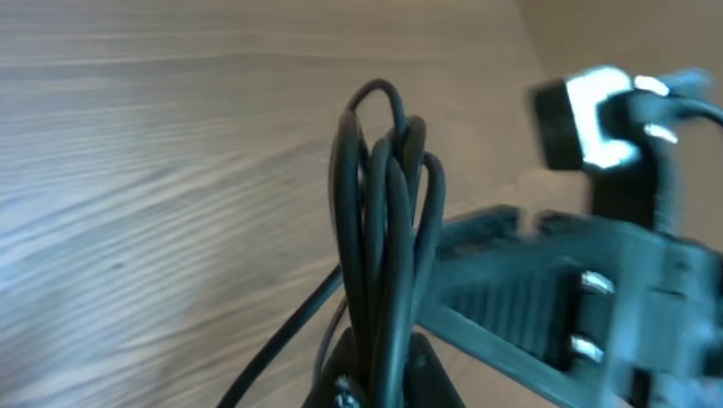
Query: Looking at this photo, would you say the spot at pixel [592, 287] is nearer to the camera than the spot at pixel [643, 142]?
Result: yes
Query: Which one is closer up, the spot at pixel [701, 313] or the spot at pixel [270, 162]?
Result: spot at pixel [701, 313]
Query: How far would I have to move to get from the spot at pixel [701, 313] to the spot at pixel [270, 162] in a straight line? (in cm) Leave out the unit.
Result: 38.8
